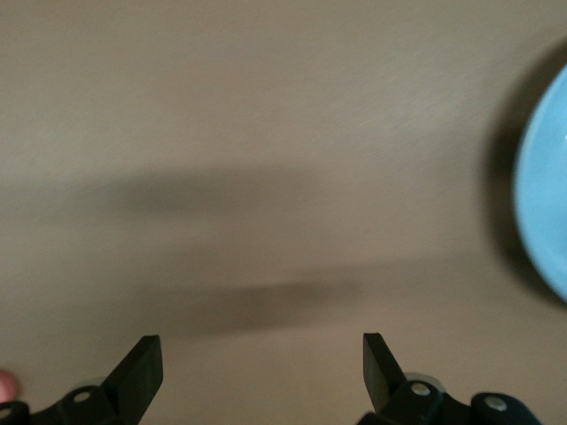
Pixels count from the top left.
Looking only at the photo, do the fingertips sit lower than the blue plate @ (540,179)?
yes

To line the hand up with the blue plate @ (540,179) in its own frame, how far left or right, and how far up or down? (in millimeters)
173 millimeters right; 75 millimeters up

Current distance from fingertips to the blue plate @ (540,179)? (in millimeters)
roughly 197 millimeters

